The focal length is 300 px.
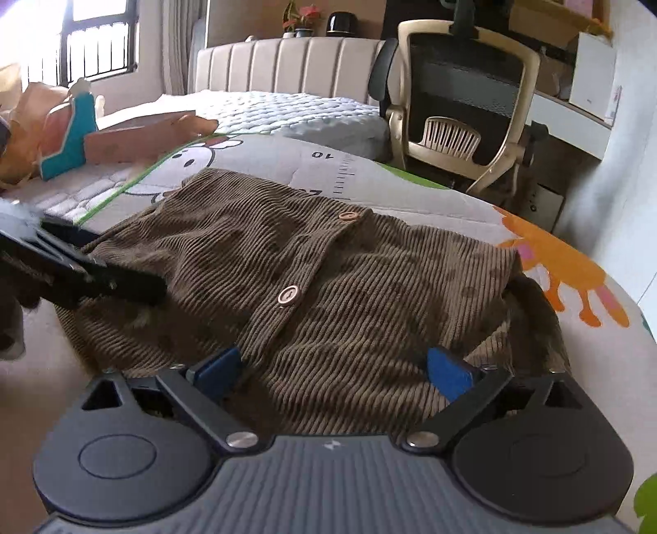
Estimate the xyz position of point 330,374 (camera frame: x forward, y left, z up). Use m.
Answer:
(0.141, 0.000, -0.044)

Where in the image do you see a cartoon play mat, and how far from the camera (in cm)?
(369, 173), 39.2 cm

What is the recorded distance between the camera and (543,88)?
3.684 ft

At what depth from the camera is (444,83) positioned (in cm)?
85.8

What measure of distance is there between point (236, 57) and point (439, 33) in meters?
1.325

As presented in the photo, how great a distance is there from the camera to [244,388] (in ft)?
0.429

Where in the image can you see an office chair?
[464, 119]

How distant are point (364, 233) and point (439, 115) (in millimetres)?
987

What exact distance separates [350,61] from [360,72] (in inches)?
3.21

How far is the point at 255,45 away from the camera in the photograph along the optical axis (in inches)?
52.61

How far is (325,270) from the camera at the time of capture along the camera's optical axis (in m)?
0.191

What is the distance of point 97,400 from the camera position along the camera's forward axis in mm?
62

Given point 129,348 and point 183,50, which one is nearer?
point 129,348

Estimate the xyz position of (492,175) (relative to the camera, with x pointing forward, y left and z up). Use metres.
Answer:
(0.883, -0.546, 0.358)

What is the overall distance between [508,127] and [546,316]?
3.160 ft

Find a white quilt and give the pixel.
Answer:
(287,110)

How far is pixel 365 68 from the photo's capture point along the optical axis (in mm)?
1165

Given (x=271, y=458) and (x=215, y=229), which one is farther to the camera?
(x=215, y=229)

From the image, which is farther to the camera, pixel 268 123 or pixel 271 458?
pixel 268 123

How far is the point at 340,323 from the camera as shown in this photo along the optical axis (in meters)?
0.165
